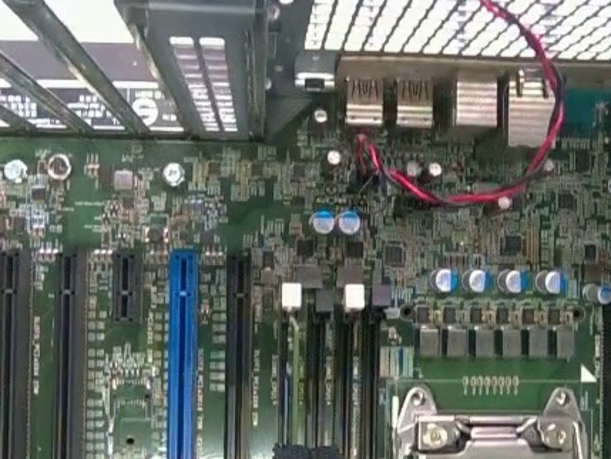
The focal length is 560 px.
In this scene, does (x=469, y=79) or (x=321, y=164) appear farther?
(x=321, y=164)

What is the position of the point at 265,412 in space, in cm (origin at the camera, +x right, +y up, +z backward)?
(-1.5, -6.8, -20.6)

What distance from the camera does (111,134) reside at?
0.204 metres

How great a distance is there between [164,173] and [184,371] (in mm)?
73

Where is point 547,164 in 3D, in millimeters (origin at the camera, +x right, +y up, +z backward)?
(88, 23, -208)

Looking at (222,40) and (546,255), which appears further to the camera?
(546,255)

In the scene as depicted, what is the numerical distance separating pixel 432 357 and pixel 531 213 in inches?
2.66

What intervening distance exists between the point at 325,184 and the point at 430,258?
0.160 ft

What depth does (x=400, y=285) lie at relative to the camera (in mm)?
213

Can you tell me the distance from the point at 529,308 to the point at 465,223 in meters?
0.041

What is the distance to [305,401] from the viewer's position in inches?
8.11

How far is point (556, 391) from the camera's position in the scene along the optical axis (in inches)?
8.42

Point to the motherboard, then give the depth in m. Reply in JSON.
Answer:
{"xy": [254, 213], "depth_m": 0.211}

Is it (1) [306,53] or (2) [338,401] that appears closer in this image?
(1) [306,53]

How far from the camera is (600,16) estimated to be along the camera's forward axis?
154 millimetres

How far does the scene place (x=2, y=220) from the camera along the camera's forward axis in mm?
201

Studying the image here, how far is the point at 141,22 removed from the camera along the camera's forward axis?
0.110 m

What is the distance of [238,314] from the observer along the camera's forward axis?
0.671ft
